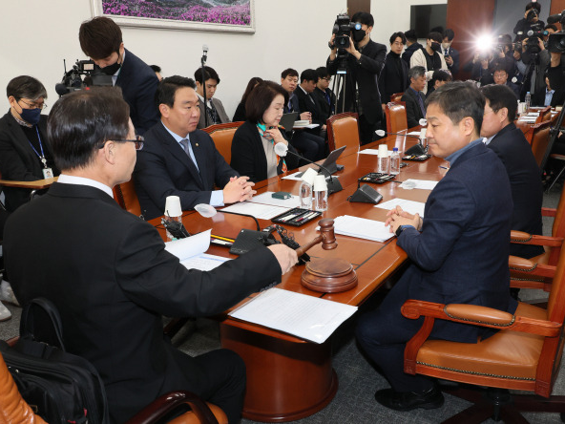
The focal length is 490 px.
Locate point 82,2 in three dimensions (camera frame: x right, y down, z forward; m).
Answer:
(-1.72, -1.80, 4.20)

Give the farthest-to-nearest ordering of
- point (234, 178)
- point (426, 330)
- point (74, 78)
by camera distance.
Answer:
point (74, 78)
point (234, 178)
point (426, 330)

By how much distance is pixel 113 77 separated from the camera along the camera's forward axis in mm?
2937

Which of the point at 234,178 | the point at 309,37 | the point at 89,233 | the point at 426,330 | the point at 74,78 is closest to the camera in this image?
the point at 89,233

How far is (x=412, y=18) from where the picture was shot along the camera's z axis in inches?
410

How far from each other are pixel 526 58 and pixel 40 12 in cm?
676

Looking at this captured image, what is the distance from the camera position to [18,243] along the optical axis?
1.20 meters

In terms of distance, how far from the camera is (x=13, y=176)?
3.38 m

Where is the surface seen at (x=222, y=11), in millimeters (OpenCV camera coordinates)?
(-683, -2288, 5603)

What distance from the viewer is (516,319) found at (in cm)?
148

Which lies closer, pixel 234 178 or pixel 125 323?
pixel 125 323

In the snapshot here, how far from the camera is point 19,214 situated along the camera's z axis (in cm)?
122

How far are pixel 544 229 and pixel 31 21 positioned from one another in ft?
14.7

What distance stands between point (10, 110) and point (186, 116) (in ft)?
5.76

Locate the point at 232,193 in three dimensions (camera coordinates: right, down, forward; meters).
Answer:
(-0.24, -0.09, 2.39)

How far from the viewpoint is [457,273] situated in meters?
1.70

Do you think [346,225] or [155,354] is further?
[346,225]

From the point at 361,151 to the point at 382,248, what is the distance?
82.7 inches

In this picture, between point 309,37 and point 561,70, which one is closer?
point 561,70

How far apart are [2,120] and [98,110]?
2.73 metres

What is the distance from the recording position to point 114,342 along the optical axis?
1.16 m

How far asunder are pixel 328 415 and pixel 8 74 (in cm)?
339

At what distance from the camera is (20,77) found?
336 centimetres
